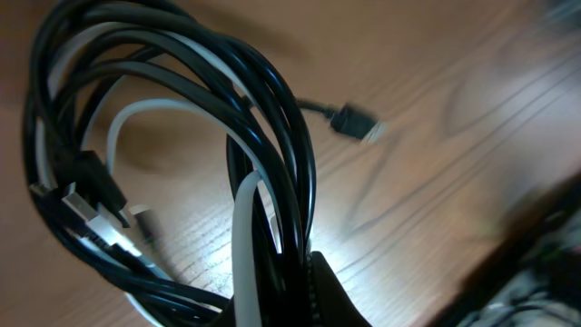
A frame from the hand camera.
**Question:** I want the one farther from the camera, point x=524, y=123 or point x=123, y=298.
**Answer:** The farther one is point x=524, y=123.

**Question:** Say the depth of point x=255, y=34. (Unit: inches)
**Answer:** 9.0 in from the camera.

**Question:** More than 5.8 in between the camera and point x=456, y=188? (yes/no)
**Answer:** yes

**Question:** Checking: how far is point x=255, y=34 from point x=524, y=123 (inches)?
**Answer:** My estimate is 12.4 in.

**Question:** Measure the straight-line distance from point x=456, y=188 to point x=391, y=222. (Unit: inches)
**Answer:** Approximately 3.4 in.

